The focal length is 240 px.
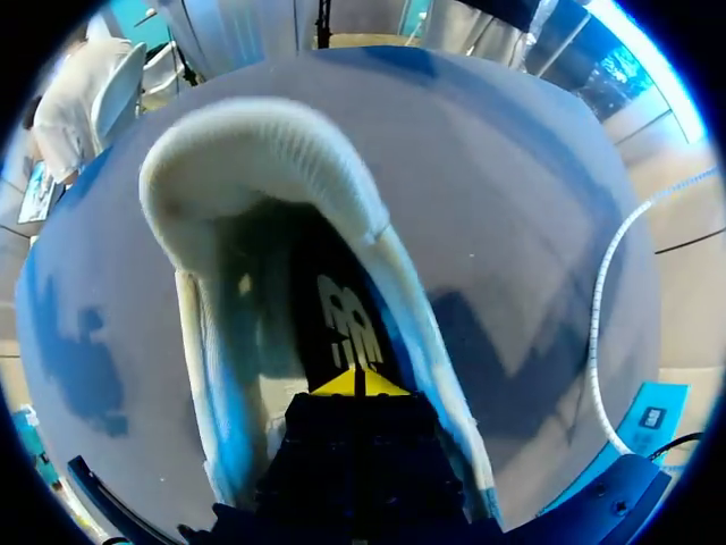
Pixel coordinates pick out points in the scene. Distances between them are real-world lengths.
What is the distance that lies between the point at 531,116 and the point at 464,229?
238mm

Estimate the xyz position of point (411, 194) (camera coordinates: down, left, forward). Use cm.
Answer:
(-5.8, -3.5, 16.0)

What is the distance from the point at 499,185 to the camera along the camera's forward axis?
0.171 m

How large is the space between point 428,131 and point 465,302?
0.473ft

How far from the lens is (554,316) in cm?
15.9

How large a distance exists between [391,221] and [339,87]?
0.481 ft

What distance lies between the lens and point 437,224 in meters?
0.158

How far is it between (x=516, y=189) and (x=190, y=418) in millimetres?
328

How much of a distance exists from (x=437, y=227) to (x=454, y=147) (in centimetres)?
8.3

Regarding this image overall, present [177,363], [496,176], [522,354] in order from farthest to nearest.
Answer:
[496,176]
[522,354]
[177,363]

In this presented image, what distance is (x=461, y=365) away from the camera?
0.145 metres

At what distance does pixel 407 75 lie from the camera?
185 mm

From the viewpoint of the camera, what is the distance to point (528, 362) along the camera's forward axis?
0.150 meters

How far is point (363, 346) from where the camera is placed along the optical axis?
0.348 feet

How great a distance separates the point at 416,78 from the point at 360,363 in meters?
0.269

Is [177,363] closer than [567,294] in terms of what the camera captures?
Yes

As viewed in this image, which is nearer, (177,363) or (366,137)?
(177,363)

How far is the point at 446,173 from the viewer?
0.546ft

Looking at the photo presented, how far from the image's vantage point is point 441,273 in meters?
0.153

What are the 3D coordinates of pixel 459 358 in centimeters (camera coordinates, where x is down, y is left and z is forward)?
(5.4, -6.6, 14.6)

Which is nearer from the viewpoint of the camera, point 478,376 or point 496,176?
point 478,376

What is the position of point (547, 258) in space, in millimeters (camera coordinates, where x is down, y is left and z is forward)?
(-17, -166, 166)

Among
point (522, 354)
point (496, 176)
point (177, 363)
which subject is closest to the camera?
point (177, 363)
